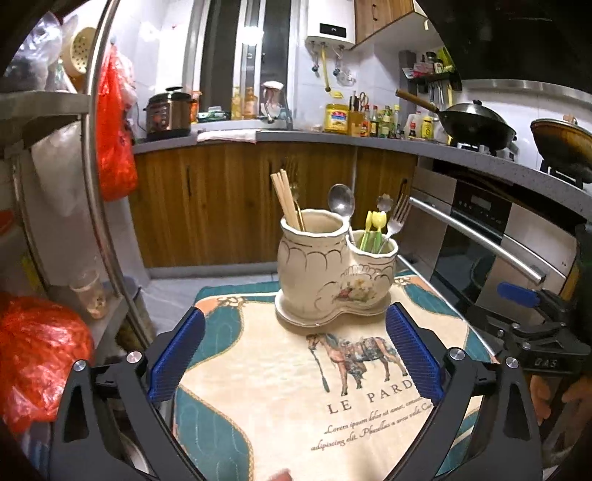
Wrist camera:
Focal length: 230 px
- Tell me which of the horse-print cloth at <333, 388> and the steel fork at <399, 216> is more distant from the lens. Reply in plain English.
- It's the steel fork.
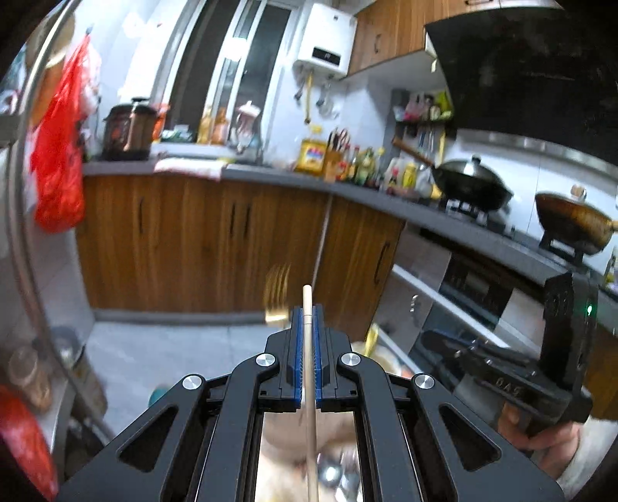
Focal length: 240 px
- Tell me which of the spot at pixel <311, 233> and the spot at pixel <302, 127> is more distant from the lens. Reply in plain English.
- It's the spot at pixel <302, 127>.
